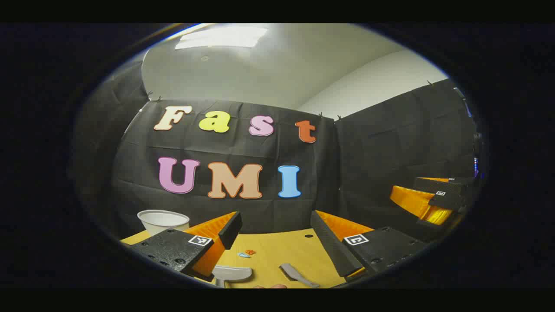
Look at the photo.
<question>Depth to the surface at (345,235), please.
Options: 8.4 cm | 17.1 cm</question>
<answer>8.4 cm</answer>
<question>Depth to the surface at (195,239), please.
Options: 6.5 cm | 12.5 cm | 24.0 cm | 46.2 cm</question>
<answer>6.5 cm</answer>
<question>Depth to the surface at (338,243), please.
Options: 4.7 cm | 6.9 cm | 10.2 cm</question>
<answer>6.9 cm</answer>
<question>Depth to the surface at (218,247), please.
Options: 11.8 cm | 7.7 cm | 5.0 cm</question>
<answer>7.7 cm</answer>
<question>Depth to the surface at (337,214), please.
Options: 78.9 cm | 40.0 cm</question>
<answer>78.9 cm</answer>
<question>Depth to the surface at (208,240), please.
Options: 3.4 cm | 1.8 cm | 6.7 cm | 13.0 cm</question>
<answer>6.7 cm</answer>
